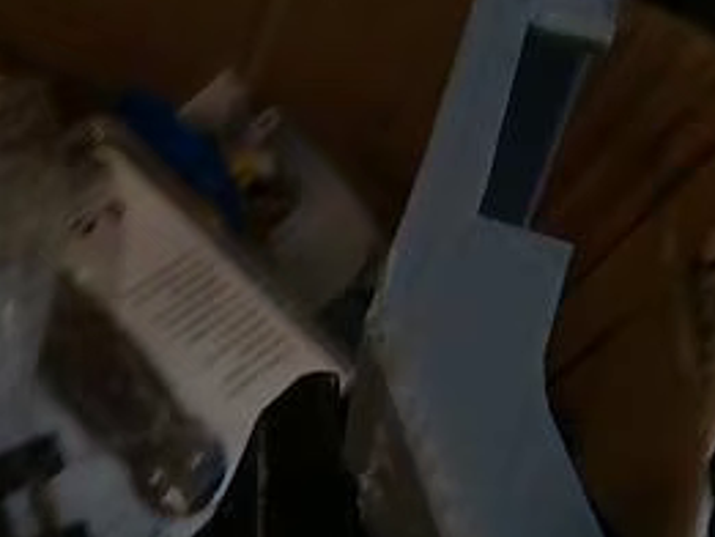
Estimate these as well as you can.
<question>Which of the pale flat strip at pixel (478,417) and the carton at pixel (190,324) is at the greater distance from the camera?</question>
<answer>The carton.</answer>
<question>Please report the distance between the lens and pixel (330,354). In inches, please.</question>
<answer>11.1 in.</answer>
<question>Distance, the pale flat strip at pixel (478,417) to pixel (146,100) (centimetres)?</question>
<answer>26.4 cm.</answer>
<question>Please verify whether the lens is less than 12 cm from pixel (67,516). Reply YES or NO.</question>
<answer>NO.</answer>
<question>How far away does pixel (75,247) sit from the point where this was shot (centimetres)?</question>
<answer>27.1 cm.</answer>
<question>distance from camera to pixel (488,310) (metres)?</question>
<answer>0.082 m.</answer>
